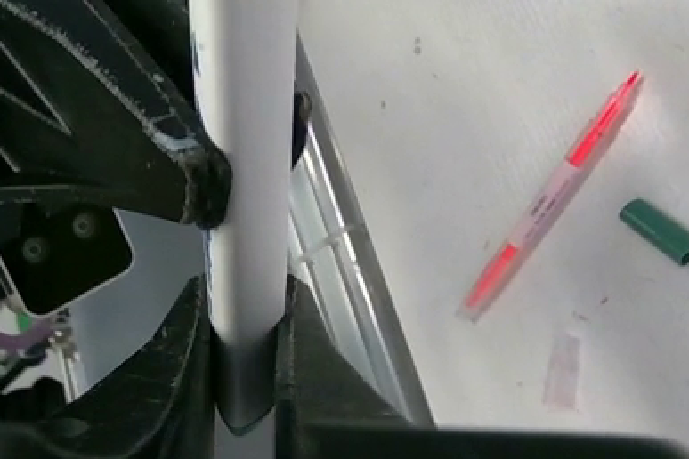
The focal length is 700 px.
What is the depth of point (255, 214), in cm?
9.5
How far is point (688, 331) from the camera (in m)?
0.28
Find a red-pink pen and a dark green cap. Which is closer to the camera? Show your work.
Red-pink pen: pixel (551, 201), depth ≈ 32.0 cm
Dark green cap: pixel (641, 217), depth ≈ 28.3 cm
Depths: 28.3 < 32.0
Answer: dark green cap
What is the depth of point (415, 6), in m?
0.38
